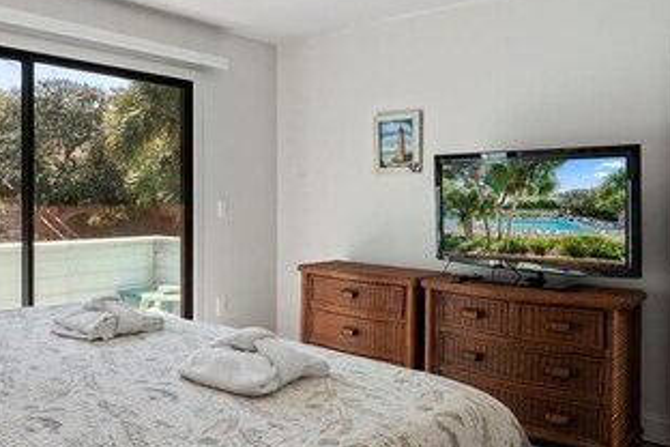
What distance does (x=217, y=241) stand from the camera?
440 centimetres

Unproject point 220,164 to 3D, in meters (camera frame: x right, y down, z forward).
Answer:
(-0.85, -0.43, 4.41)

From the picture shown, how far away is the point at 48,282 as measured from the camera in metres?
3.40

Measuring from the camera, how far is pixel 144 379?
1674 mm

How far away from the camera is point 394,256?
4332 millimetres

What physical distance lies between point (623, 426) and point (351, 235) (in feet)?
6.46

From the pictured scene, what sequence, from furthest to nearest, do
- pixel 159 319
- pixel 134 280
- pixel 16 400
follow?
pixel 134 280, pixel 159 319, pixel 16 400

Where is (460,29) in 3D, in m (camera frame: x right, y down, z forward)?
(0.74, -1.21, 4.10)

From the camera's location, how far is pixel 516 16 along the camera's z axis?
3.93 metres

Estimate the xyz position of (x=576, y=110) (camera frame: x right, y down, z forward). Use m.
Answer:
(1.27, -0.62, 3.77)

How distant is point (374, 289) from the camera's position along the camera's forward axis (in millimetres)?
3844

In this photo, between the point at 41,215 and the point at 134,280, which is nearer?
the point at 41,215

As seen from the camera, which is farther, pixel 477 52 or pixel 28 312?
pixel 477 52

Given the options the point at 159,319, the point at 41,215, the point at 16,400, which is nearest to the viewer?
the point at 16,400

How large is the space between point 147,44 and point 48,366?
255 centimetres

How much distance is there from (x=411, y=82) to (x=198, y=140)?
1.47 m

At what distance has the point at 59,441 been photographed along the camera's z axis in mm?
1201

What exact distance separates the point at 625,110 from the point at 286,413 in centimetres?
288

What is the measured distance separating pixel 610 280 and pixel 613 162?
747 millimetres

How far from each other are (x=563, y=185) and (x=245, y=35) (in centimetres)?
242

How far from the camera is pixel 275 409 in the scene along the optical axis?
1.50 metres

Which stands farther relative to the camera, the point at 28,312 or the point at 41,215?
the point at 41,215

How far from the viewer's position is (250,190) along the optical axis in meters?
4.67
